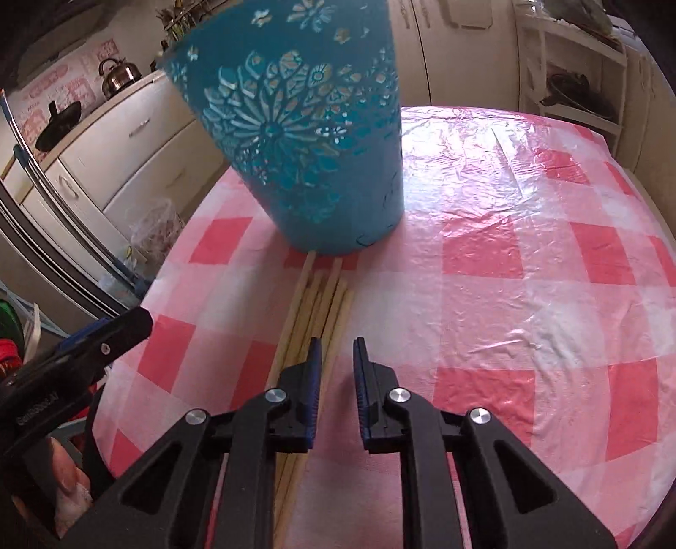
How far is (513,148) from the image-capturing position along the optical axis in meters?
0.196

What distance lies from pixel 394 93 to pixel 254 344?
0.165m

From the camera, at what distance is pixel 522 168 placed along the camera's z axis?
17.8 centimetres

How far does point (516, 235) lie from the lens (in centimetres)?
14.6

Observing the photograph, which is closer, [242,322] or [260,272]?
[242,322]

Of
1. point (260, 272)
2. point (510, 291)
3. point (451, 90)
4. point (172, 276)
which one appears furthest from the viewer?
point (451, 90)

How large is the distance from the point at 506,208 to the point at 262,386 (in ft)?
0.676

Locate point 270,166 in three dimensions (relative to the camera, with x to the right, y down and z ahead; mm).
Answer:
(-33, -56, 113)

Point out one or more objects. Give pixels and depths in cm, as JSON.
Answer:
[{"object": "pink checked tablecloth", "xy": [507, 296], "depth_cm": 12.7}, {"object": "teal cut-out basket", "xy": [304, 139], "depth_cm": 10.0}]

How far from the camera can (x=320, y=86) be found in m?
0.080

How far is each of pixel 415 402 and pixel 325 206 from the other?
0.107 meters

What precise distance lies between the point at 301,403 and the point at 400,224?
0.141 metres

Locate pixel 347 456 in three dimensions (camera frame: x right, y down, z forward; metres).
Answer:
(0.004, 0.083, 0.104)

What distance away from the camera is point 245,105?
8.3 cm

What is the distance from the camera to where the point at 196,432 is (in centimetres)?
5.8

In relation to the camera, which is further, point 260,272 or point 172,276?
point 172,276

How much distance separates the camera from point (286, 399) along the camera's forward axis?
0.253ft

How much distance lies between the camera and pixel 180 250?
0.230 m
